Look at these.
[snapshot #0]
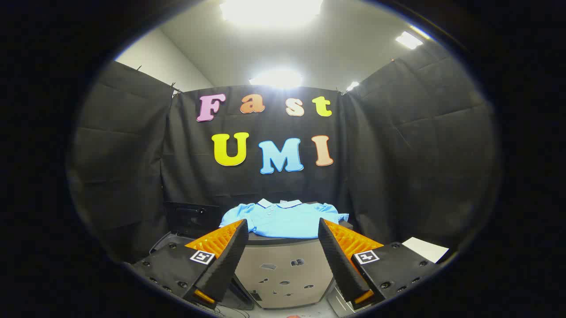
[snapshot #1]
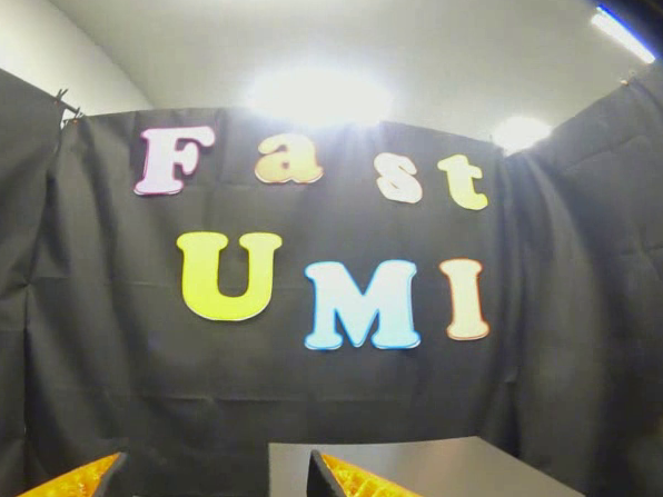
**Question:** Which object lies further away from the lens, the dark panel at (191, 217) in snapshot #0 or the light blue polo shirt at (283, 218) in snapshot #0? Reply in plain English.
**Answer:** In terms of distance to the camera, between the dark panel at (191, 217) in snapshot #0 and the light blue polo shirt at (283, 218) in snapshot #0 the larger belongs to the dark panel.

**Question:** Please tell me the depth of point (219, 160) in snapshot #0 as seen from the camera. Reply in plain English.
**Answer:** From the lens, point (219, 160) in snapshot #0 is about 45.7 inches away.

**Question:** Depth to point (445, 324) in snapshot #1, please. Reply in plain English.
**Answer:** Relative to the camera, point (445, 324) in snapshot #1 sits at a depth of 45.8 inches.

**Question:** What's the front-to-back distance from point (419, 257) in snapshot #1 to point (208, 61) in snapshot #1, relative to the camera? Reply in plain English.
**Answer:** How much farther point (208, 61) in snapshot #1 is than point (419, 257) in snapshot #1 from the camera: 42.4 inches.

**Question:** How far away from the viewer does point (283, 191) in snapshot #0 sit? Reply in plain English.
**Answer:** The z-distance from the camera to point (283, 191) in snapshot #0 is 47.6 inches.

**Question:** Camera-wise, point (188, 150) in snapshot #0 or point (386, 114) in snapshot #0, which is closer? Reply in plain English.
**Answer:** Looking at point (188, 150) in snapshot #0 and point (386, 114) in snapshot #0, what sits nearer the lens is point (386, 114) in snapshot #0.

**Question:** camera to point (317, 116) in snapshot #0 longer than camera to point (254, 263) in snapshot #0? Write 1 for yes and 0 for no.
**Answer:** 1

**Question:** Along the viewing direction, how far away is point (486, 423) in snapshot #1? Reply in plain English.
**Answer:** By my estimate, point (486, 423) in snapshot #1 is 41.5 inches from the camera.

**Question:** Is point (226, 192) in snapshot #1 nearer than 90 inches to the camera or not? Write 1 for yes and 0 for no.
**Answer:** 1

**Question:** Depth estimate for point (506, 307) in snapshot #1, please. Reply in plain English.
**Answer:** The image puts point (506, 307) in snapshot #1 at a depth of 47.5 inches.

